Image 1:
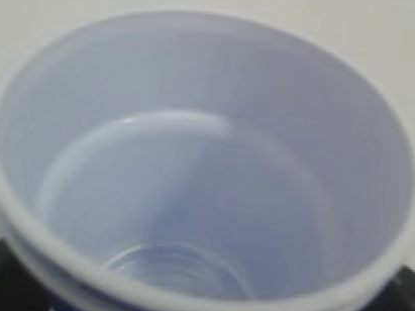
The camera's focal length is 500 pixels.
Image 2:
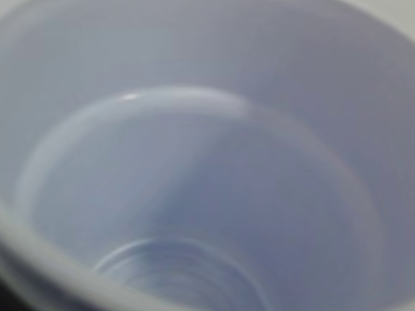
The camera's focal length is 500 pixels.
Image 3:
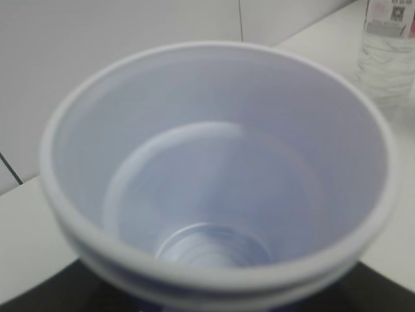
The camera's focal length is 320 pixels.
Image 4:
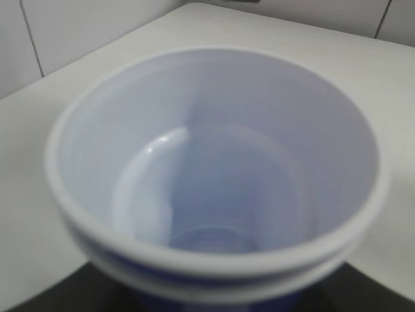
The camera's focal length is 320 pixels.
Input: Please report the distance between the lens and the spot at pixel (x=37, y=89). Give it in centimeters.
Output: 37.1 cm
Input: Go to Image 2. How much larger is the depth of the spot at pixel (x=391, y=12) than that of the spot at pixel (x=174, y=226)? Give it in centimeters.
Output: 12.8 cm
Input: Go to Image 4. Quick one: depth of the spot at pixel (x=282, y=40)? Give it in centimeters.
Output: 53.4 cm
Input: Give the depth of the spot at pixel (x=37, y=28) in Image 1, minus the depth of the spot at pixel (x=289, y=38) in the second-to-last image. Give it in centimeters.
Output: -37.7 cm
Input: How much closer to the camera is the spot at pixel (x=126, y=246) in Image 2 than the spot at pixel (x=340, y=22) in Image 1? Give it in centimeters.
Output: 15.0 cm
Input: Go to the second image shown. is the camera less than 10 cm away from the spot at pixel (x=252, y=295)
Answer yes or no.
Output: No
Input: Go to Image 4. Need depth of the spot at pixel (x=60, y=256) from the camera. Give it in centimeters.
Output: 21.7 cm
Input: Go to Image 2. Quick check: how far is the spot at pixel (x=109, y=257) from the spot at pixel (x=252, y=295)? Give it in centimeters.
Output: 4.1 cm
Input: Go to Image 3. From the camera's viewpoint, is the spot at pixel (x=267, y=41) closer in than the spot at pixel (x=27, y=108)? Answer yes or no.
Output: No
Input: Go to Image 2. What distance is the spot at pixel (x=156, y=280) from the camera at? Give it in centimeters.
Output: 14.0 cm
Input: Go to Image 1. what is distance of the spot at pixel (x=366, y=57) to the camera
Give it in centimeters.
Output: 27.0 cm
